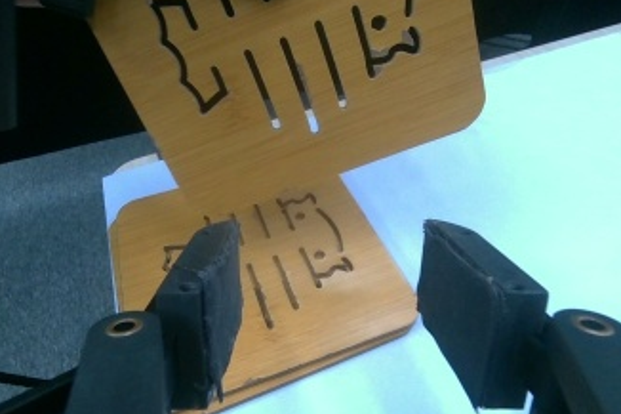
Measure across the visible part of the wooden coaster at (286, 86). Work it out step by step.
Physical size ≈ 14.8 cm
Opposite edges: (132, 103), (482, 103)
Size in the image = 482 - 132 = 350 px
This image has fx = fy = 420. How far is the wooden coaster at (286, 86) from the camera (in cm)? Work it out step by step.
Depth = focal length × physical size / size in the image = 420 × 14.8 / 350 = 17.8 cm
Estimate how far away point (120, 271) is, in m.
0.228
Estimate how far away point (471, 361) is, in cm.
7.8
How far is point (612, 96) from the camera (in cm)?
32.1
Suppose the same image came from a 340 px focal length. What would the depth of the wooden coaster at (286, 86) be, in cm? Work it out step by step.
Depth = focal length × physical size / size in the image = 340 × 14.8 / 350 = 14.4 cm
